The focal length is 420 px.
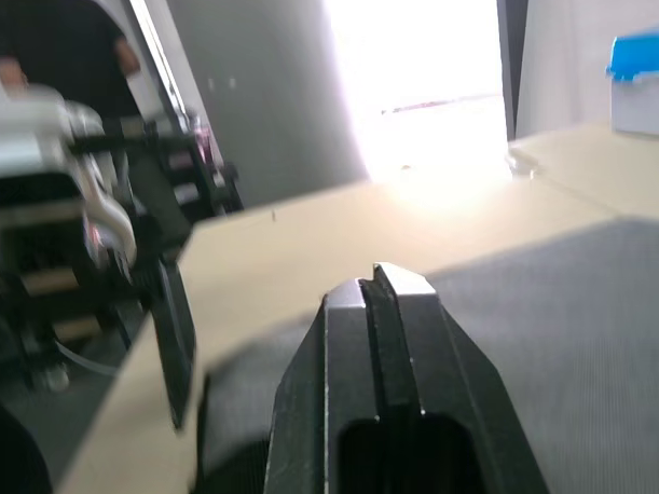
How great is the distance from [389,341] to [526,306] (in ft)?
0.651

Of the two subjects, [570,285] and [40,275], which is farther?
[570,285]

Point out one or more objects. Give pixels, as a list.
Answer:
- person [51,46]

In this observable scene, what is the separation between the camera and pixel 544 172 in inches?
18.05

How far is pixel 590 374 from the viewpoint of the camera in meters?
0.185

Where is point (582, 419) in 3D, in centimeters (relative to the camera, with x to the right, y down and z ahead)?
(10.1, 6.8, 16.6)

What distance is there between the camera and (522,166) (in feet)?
1.603

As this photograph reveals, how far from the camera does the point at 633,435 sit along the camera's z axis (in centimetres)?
15.7

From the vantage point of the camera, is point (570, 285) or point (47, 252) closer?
point (47, 252)

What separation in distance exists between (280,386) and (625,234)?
31.2cm

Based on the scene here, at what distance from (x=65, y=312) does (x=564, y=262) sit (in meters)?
0.282

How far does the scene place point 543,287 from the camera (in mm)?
250

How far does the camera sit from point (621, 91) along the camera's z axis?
52.0 cm

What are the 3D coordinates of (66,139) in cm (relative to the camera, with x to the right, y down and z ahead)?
(-10.0, -4.1, 16.1)

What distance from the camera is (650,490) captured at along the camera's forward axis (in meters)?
0.141

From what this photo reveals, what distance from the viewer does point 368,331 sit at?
0.227ft

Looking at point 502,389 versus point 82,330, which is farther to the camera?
point 82,330

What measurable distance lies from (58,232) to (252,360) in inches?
4.43
